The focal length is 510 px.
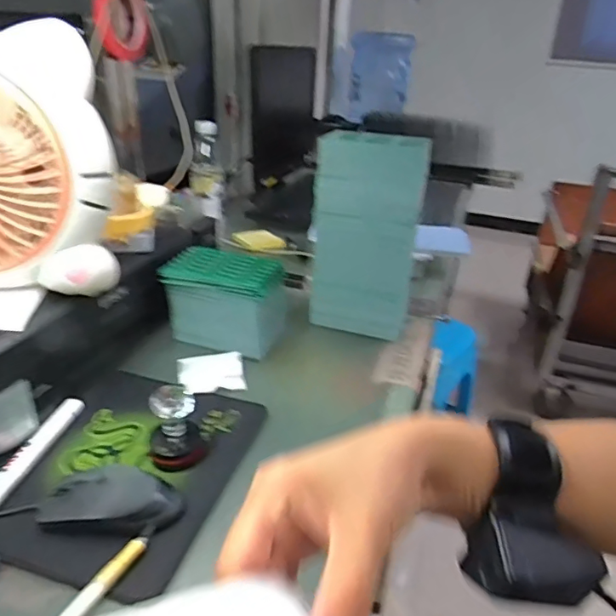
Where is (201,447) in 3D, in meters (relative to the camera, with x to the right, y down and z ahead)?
(-0.106, 0.139, 0.509)

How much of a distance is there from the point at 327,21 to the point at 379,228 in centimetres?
141.0

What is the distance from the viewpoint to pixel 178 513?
16.95 inches

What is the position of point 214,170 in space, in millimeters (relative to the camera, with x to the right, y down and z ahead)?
(-186, -274, 1024)

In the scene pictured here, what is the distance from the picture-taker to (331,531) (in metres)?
0.220

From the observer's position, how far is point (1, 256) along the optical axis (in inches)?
19.74

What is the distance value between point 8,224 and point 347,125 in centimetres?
150.2

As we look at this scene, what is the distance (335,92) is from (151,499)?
1807 mm

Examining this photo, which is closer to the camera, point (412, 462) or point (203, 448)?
point (412, 462)

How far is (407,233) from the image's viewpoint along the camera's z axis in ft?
2.280

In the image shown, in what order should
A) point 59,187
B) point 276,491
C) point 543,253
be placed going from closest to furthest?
1. point 276,491
2. point 59,187
3. point 543,253

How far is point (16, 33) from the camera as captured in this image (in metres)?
0.451

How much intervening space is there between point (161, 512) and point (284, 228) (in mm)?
753

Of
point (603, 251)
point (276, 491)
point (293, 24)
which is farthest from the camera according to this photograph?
point (293, 24)

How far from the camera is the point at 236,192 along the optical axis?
1937 millimetres

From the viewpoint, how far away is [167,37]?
5.793 ft

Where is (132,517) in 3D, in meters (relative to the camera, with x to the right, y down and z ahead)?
(-0.149, 0.177, 0.434)

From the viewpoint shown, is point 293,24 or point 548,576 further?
point 293,24

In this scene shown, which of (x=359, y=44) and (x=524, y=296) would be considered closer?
(x=359, y=44)

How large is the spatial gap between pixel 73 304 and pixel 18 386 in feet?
0.336

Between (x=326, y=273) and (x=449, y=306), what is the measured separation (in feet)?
5.285

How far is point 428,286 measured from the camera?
91.8 centimetres

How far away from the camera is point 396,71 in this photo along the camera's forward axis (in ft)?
6.255
